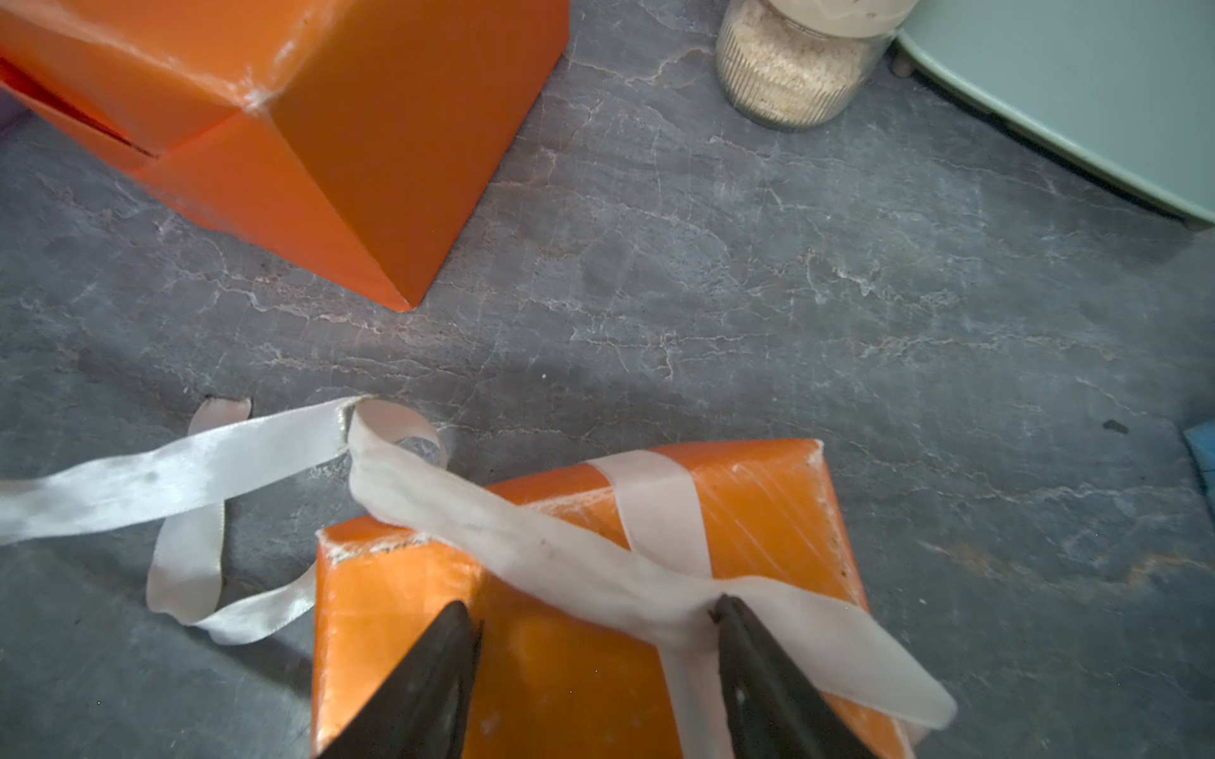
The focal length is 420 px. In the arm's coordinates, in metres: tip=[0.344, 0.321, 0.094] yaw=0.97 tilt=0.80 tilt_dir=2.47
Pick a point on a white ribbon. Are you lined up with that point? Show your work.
White ribbon: at (605, 583)
Going straight down, the gripper lands at: (597, 619)
Error right in the picture ≈ 0.001 m
Error up in the picture ≈ 0.008 m
Picture right, in the arm's axes = (cos(yaw), sin(yaw)) = (cos(0.97), sin(0.97)) = (0.565, 0.825)
Picture up, in the arm's axes = (-sin(yaw), cos(yaw)) = (-0.825, 0.565)
Move = error right * picture right + error up * picture up = 0.001 * (0.565, 0.825) + 0.008 * (-0.825, 0.565) = (-0.006, 0.005) m
New position = tip + move = (0.344, 0.321) + (-0.006, 0.005) = (0.338, 0.326) m
Distance to move = sqrt((-0.006)^2 + 0.005^2) = 0.008 m
Lined up (within 0.02 m)? 0.008 < 0.02, so yes
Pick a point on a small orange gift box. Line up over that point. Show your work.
Small orange gift box: at (571, 686)
Going straight down, the gripper lands at: (597, 619)
Error right in the picture ≈ -0.006 m
Error up in the picture ≈ -0.013 m
Picture right, in the arm's axes = (cos(yaw), sin(yaw)) = (cos(0.97), sin(0.97)) = (0.565, 0.825)
Picture up, in the arm's axes = (-sin(yaw), cos(yaw)) = (-0.825, 0.565)
Move = error right * picture right + error up * picture up = -0.006 * (0.565, 0.825) + (-0.013) * (-0.825, 0.565) = (0.007, -0.012) m
New position = tip + move = (0.344, 0.321) + (0.007, -0.012) = (0.351, 0.309) m
Distance to move = sqrt(0.007^2 + (-0.012)^2) = 0.014 m
Already lined up (within 0.02 m)? 0.014 < 0.02, so yes
